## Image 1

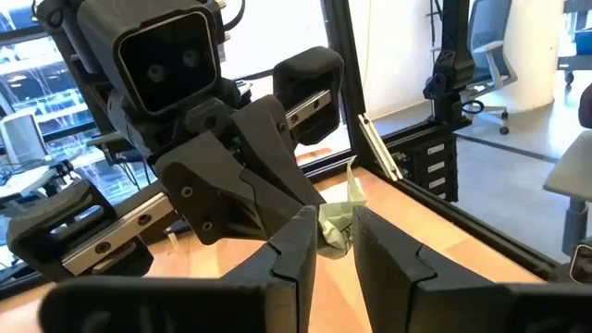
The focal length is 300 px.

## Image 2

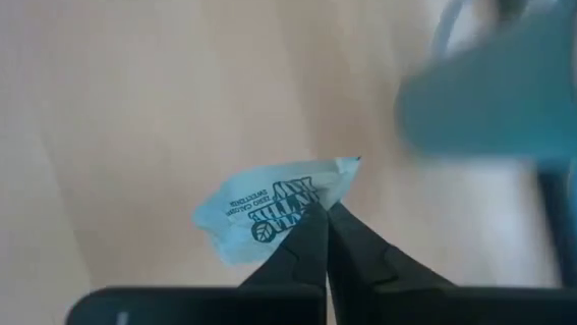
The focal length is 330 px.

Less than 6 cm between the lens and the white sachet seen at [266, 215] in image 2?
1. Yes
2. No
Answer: 2
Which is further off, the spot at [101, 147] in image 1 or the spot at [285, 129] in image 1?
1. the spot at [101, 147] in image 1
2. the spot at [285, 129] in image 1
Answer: 1
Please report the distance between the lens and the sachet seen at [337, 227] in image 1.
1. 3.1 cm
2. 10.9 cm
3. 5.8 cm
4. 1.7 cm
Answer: 2
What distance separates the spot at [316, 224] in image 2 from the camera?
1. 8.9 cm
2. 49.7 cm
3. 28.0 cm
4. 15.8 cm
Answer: 1
